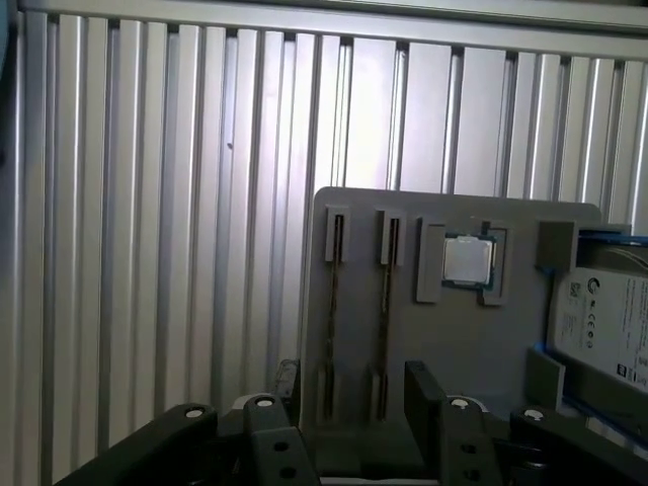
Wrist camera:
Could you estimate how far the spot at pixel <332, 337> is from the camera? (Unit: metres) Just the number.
0.276

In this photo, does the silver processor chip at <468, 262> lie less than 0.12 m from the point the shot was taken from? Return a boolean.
False

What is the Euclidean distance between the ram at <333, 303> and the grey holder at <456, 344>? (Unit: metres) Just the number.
0.093

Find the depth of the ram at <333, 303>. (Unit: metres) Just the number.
0.274

